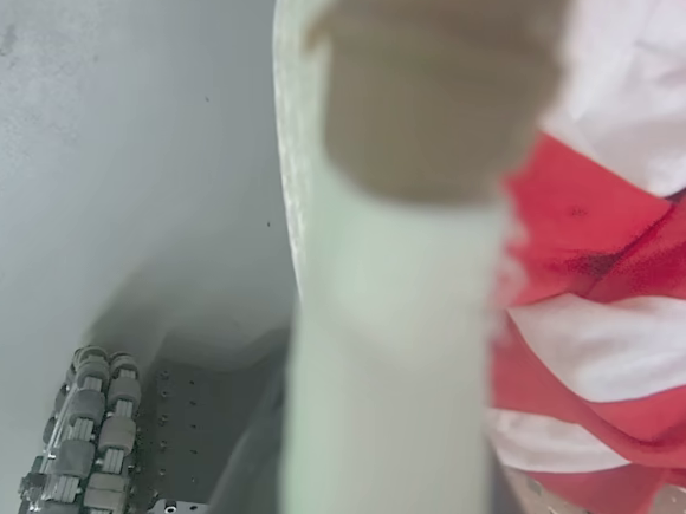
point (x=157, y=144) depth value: 41cm
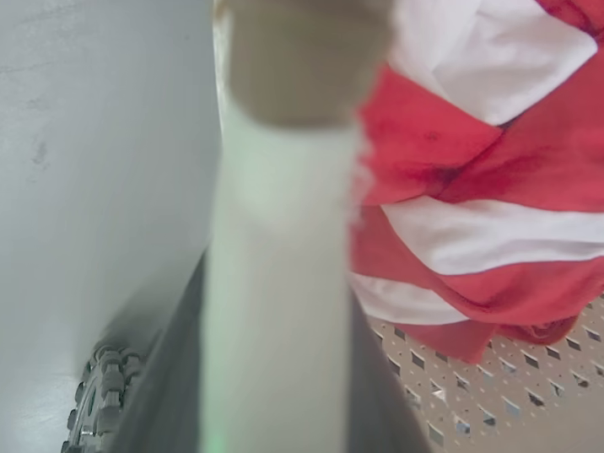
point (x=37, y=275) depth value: 37cm
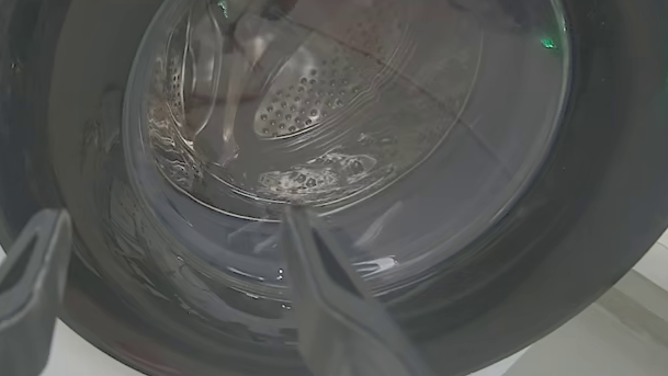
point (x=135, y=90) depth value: 34cm
